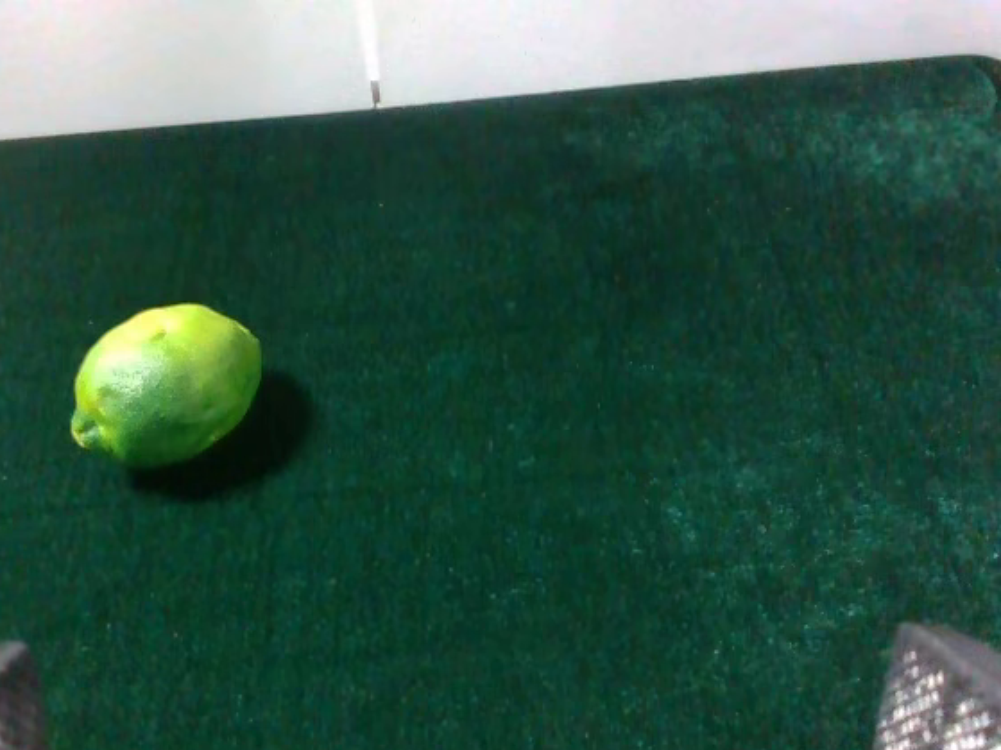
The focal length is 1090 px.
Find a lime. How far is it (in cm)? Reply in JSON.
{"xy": [163, 385], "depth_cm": 44.9}
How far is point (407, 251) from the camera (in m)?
0.57
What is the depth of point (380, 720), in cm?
40.0
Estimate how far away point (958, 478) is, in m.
0.45
